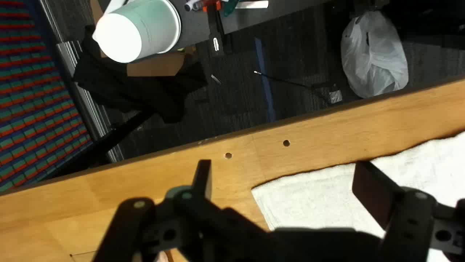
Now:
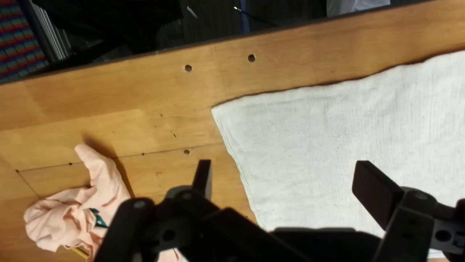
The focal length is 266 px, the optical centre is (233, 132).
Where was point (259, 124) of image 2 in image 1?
[298, 201]
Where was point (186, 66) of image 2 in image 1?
[227, 154]
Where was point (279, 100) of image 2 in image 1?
[316, 178]
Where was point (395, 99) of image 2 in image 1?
[432, 171]
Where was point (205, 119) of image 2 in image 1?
[245, 199]
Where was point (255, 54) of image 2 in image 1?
[289, 139]
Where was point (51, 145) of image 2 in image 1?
[103, 230]
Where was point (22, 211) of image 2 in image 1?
out of view
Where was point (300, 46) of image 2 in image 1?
[331, 130]
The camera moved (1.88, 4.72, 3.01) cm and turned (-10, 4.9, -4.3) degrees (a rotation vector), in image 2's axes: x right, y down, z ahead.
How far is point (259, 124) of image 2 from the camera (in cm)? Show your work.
Match in image 1: (298, 201)
Lens distortion: small
Corrected for the turn = (298, 201) rotated by (10, -4.9, 4.3) degrees = (269, 156)
Shift in y = 156 − 124 = 32 px
Pixels from centre = 156 − 132 = 24 px
Depth = (focal length × move down − pixels from centre × move ahead) / shift = (266 × 4.72 − 24 × 3.01) / 32 = (1255.52 − 72.24) / 32 = 1183.28 / 32 = 37.0 cm
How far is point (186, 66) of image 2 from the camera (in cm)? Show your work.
Match in image 1: (227, 154)
Lens distortion: small
Corrected for the turn = (227, 154) rotated by (10, -4.9, 4.3) degrees = (204, 106)
Shift in y = 106 − 66 = 40 px
Pixels from centre = 106 − 132 = -26 px
Depth = (focal length × move down − pixels from centre × move ahead) / shift = (266 × 4.72 − (-26) × 3.01) / 40 = (1255.52 − (-78.26)) / 40 = 1333.78 / 40 = 33.3 cm
